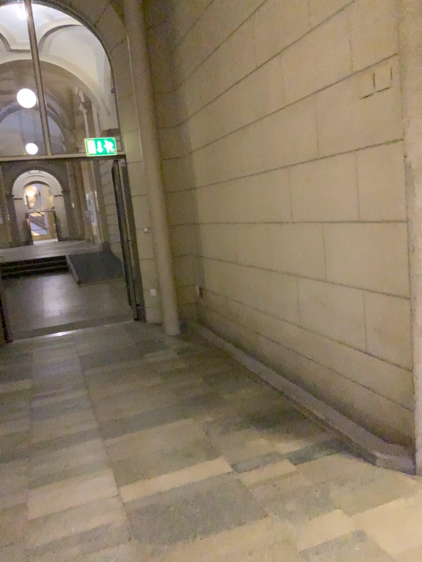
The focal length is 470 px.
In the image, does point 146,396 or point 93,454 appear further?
point 146,396

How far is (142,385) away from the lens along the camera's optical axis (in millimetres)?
3934

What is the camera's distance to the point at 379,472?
7.92ft

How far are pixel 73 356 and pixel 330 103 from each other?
3.47 meters

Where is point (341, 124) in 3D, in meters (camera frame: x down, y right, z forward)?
(-0.92, 0.76, 2.75)

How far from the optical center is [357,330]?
115 inches

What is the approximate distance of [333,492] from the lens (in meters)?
2.29

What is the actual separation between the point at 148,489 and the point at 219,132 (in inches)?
127

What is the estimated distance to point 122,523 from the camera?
221cm

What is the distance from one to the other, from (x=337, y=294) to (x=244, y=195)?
1.49 metres

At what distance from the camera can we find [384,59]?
233cm

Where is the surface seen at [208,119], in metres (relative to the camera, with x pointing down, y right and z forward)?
(-1.61, -0.02, 4.70)

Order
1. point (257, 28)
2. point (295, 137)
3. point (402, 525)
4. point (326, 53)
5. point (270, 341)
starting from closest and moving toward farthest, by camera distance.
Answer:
point (402, 525) < point (326, 53) < point (295, 137) < point (257, 28) < point (270, 341)

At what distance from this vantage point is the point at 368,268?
272 cm

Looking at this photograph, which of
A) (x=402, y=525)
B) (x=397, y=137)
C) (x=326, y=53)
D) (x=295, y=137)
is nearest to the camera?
(x=402, y=525)

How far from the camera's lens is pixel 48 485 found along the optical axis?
2.57 metres

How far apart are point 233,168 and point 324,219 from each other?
4.85 ft

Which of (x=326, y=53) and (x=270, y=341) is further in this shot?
(x=270, y=341)

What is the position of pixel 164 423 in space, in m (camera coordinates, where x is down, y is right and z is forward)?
(0.96, -0.31, 3.19)

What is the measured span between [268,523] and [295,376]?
1.68m

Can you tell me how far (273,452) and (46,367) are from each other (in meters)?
2.68

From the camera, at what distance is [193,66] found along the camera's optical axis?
4.93 m

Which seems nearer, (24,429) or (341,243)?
(341,243)
